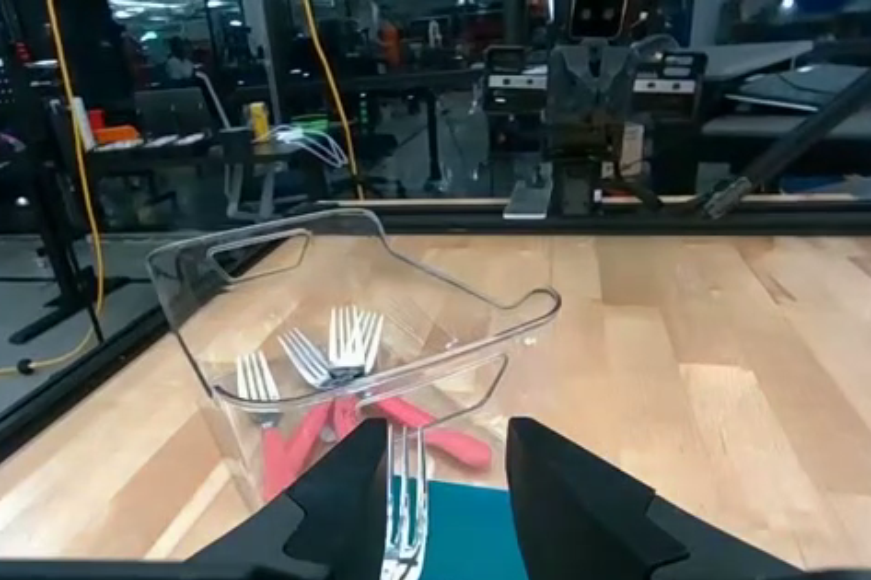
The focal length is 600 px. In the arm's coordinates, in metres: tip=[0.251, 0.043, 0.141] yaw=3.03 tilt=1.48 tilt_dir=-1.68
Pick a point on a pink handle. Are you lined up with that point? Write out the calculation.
Pink handle: at (461, 444)
Spot straight below the gripper: below the picture
Gap right in the picture ~ 0.022 m
Gap up in the picture ~ 0.202 m
Picture right, in the arm's axes = (cos(yaw), sin(yaw)) = (cos(3.03), sin(3.03)) = (-0.994, 0.111)
Picture up, in the arm's axes = (-sin(yaw), cos(yaw)) = (-0.111, -0.994)
Move = gap right * picture right + gap up * picture up = 0.022 * (-0.994, 0.111) + 0.202 * (-0.111, -0.994) = (-0.044, -0.198) m
New position = tip + move = (0.251, 0.043) + (-0.044, -0.198) = (0.207, -0.155) m
Length of the move = sqrt((-0.044)**2 + (-0.198)**2) = 0.203 m
Lined up (within 0.02 m)? 0.203 >= 0.02, so no
